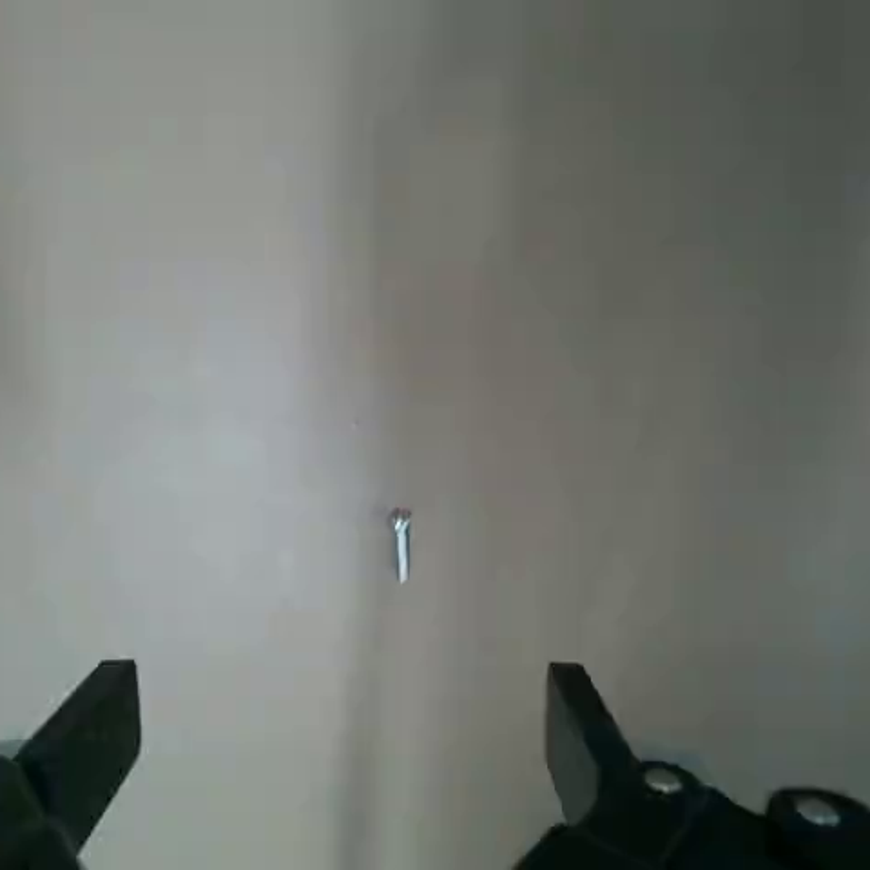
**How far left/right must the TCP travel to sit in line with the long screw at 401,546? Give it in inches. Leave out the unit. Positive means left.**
-0.5

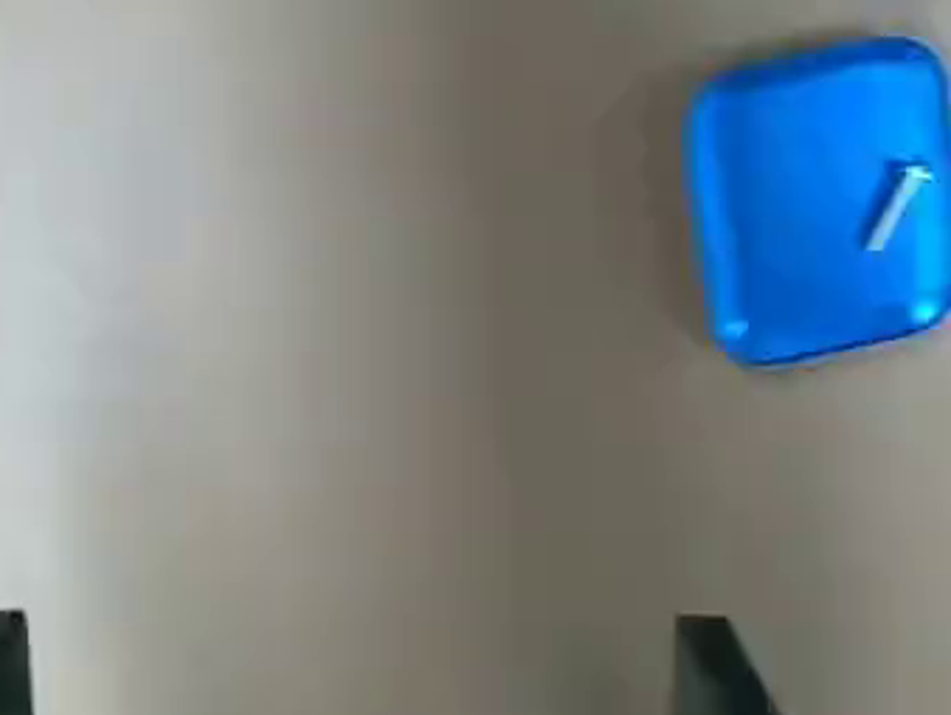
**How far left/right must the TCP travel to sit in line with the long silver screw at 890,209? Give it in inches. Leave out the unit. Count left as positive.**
-6.5

